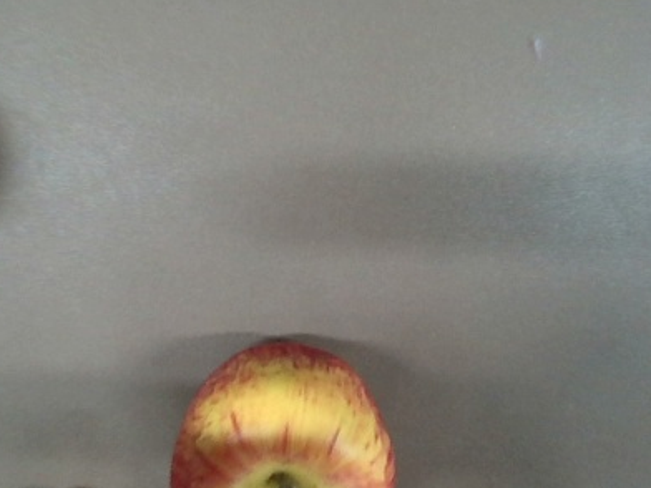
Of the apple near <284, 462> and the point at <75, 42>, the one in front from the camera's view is the apple near <284, 462>.
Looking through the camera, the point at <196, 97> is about 23 centimeters away.
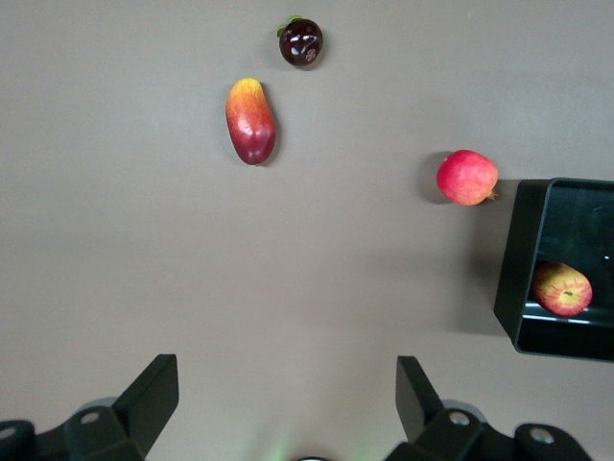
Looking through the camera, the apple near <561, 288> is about 51 centimeters away.
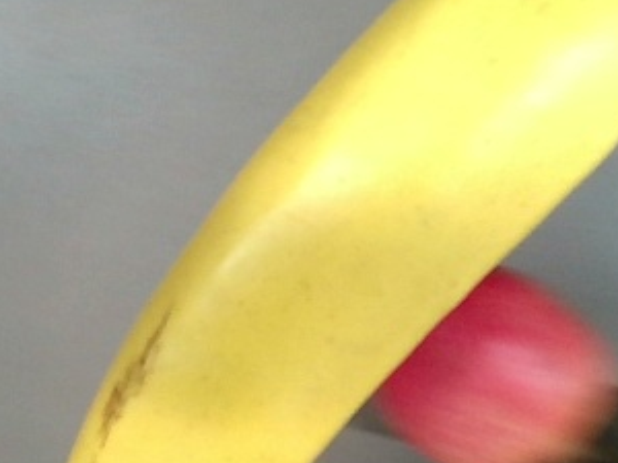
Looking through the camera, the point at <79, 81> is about 33 centimeters away.
